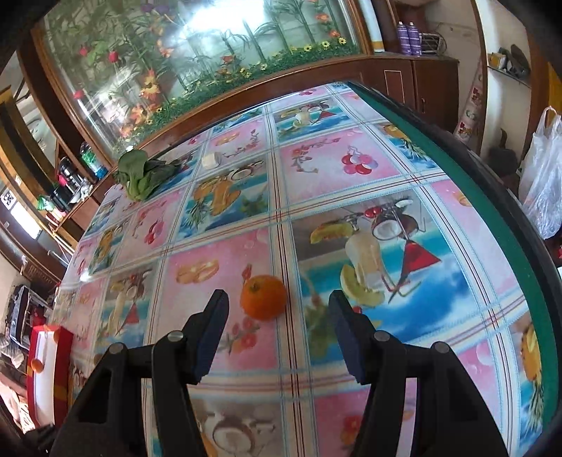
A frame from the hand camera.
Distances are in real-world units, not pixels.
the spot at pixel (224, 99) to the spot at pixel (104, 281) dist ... 106.5 centimeters
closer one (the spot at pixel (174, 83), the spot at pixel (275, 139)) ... The spot at pixel (275, 139)
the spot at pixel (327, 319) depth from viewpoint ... 13.6 centimeters
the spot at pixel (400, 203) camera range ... 17.0 centimeters
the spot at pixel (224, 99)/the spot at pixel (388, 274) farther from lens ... The spot at pixel (224, 99)
